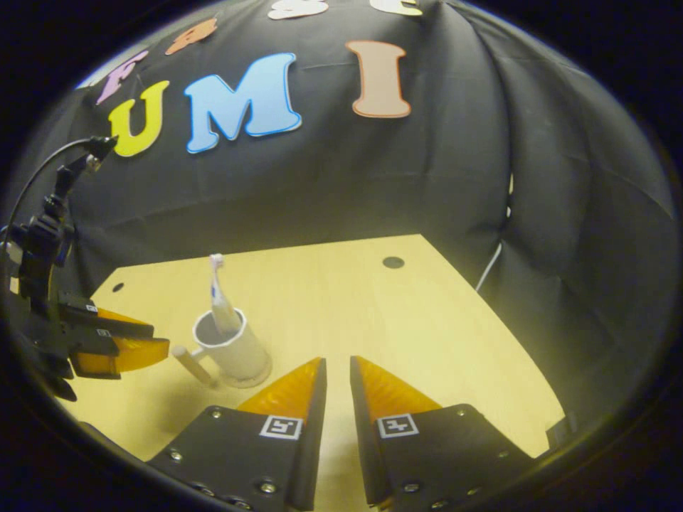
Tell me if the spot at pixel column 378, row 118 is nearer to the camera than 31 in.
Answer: yes
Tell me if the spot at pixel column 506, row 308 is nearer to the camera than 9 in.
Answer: no
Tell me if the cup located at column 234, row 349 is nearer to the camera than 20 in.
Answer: yes
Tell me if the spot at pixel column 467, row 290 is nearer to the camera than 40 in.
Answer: yes
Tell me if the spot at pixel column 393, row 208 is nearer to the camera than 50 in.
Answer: yes
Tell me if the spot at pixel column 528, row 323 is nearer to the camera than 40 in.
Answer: yes
